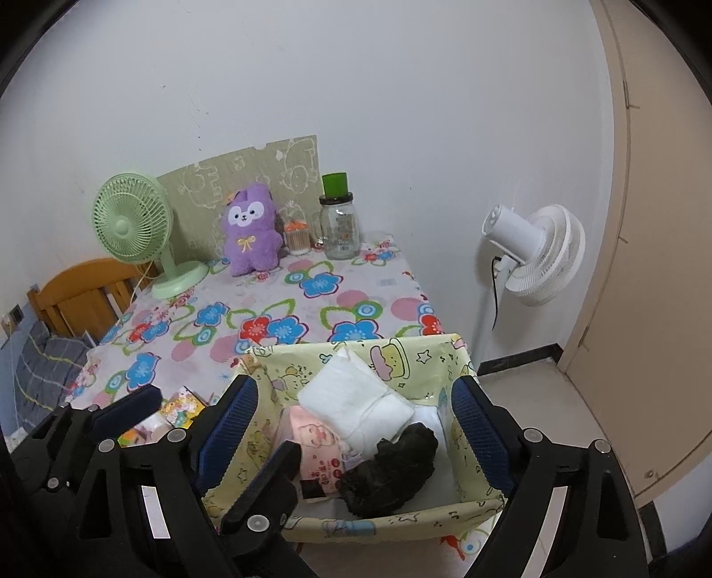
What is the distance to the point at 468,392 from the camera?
0.097 meters

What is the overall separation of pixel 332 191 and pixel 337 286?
0.197 m

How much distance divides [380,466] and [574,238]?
621 millimetres

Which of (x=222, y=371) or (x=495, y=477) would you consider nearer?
(x=495, y=477)

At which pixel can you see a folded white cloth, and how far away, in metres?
(356, 400), 0.214 metres

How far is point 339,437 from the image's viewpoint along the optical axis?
22.2 cm

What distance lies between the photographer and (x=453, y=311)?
2.900 feet

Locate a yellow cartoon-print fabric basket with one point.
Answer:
(463, 502)

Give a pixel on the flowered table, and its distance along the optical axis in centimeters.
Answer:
[276, 311], 45.6 centimeters

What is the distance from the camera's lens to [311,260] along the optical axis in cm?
61.4

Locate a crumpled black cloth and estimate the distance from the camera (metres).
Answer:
(392, 466), 0.178 metres

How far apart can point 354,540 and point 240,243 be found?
581mm

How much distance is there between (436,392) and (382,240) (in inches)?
18.96

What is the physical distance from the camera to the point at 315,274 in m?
0.552

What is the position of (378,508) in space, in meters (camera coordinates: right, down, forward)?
(0.018, 0.151, 0.162)

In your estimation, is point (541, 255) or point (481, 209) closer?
point (541, 255)

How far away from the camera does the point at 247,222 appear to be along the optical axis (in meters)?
0.562

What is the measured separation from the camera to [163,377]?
0.338 m

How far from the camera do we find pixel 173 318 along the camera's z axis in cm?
47.4

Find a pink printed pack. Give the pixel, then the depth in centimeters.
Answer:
[318, 449], 21.6 centimeters

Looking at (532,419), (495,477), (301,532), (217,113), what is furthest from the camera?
(532,419)

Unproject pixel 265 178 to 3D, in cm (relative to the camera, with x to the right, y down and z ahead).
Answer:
(-22.1, -31.5, 60.8)
